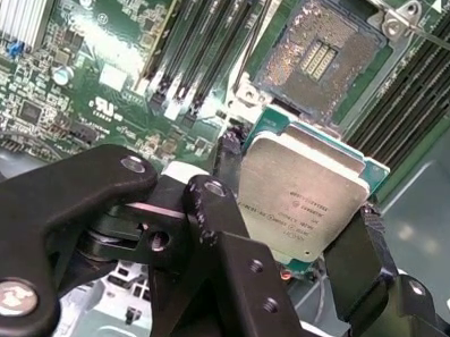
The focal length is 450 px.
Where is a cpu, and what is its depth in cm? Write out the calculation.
Pixel: (303, 193)
Opposite edges: (241, 162), (348, 223)
Apparent size = √((348 − 241)² + (223 − 162)²) = 123 px
Physical size ≈ 4.2 cm
Depth = focal length × physical size ÷ apparent size = 450 × 4.2 ÷ 123 = 15.4 cm
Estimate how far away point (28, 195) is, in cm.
8.0
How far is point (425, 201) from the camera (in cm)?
26.3
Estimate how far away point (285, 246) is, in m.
0.158
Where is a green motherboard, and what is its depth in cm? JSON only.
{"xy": [94, 120], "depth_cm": 27.1}
